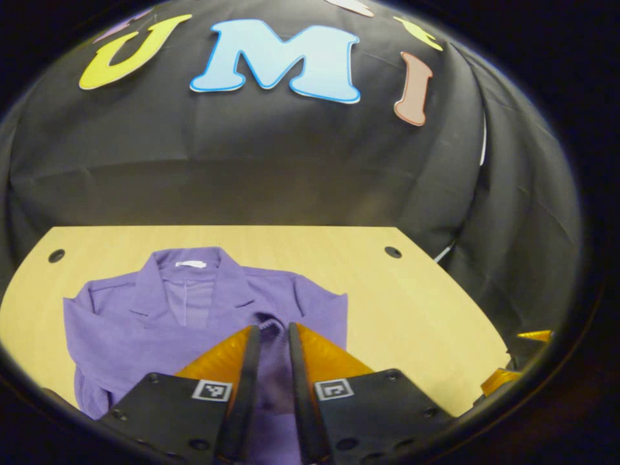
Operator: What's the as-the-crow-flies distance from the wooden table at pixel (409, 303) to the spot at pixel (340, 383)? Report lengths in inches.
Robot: About 14.4 in.
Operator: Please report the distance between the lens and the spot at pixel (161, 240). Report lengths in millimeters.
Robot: About 397 mm.
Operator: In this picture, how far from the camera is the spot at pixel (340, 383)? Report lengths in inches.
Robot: About 2.8 in.
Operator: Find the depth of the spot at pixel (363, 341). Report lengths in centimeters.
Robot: About 27.6 cm.
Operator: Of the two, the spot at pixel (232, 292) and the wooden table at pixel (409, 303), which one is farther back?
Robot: The wooden table at pixel (409, 303).
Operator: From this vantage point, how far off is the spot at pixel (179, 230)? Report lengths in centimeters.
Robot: About 45.2 cm.
